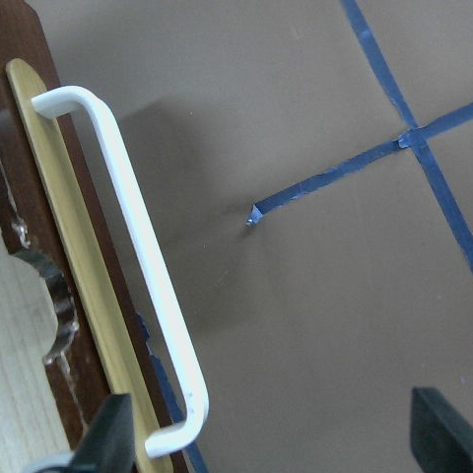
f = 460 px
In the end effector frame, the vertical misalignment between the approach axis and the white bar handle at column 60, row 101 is 4.5 inches up.
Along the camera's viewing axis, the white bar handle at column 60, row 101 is 7.9 inches out.
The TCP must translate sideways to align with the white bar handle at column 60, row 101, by 3.5 inches left.
